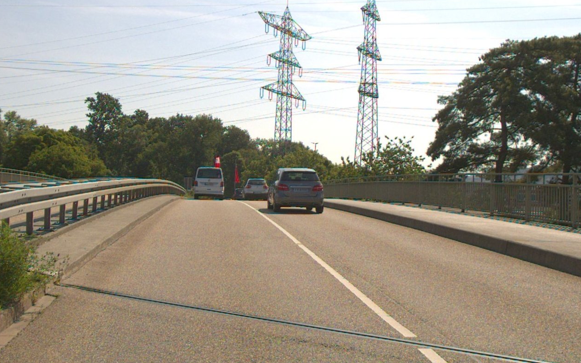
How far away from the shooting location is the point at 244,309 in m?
7.42

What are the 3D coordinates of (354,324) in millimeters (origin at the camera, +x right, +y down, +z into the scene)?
(564, 1220, 6793)

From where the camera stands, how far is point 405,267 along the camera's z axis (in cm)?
1108

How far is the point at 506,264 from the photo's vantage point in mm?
11720

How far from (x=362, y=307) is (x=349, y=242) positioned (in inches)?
273

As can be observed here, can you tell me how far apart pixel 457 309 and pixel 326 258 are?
4.21 m

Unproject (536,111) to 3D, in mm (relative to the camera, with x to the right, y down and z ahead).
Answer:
(11967, -3261, 37273)

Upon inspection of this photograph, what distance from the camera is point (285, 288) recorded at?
28.7 feet

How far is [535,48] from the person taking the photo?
37528mm

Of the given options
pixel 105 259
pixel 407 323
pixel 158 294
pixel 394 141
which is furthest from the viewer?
pixel 394 141

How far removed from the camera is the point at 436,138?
120 ft

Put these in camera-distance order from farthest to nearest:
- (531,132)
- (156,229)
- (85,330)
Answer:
(531,132)
(156,229)
(85,330)

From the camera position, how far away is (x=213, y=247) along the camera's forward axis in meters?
12.9

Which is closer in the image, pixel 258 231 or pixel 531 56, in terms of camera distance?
pixel 258 231

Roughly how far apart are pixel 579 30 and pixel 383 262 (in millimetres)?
29622

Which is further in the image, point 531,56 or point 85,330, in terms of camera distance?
point 531,56

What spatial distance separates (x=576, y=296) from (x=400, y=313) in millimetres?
2584

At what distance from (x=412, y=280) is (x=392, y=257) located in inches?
103

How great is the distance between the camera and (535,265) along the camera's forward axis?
11.6 m

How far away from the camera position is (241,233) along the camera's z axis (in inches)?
628

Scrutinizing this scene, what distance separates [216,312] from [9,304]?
6.29 feet

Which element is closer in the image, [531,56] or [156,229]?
[156,229]

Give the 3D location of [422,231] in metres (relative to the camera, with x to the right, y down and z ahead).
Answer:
(3.03, 1.10, 17.60)
